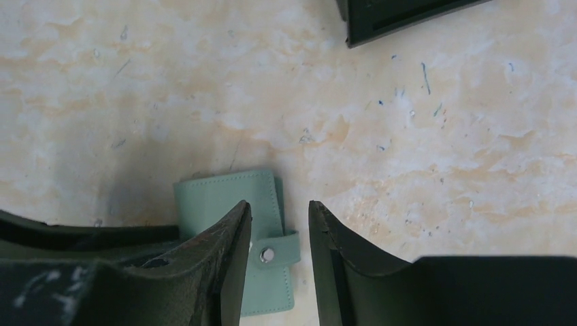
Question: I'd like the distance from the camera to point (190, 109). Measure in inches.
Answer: That's 9 inches.

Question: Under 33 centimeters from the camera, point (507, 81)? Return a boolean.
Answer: true

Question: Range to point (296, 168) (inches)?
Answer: Its depth is about 9 inches.

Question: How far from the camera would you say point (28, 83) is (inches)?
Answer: I'd say 9 inches.

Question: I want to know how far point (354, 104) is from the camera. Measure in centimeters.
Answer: Its depth is about 22 centimeters.

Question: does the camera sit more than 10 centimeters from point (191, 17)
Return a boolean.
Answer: true

